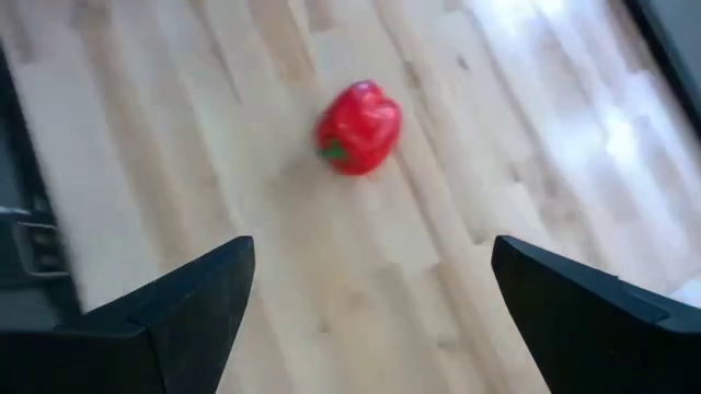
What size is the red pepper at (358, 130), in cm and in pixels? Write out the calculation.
Physical size ≈ 8.1 cm
Endpoints: (330, 162), (388, 98)
Apparent size = √((388 − 330)² + (162 − 98)²) = 86 px
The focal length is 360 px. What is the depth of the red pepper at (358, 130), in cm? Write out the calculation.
Depth = focal length × physical size / apparent size = 360 × 8.1 / 86 = 33.9 cm
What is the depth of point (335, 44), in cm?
40.0
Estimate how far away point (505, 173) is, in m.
0.41
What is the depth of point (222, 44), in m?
0.38
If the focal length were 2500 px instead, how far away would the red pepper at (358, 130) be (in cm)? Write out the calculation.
Depth = focal length × physical size / apparent size = 2500 × 8.1 / 86 = 235.5 cm
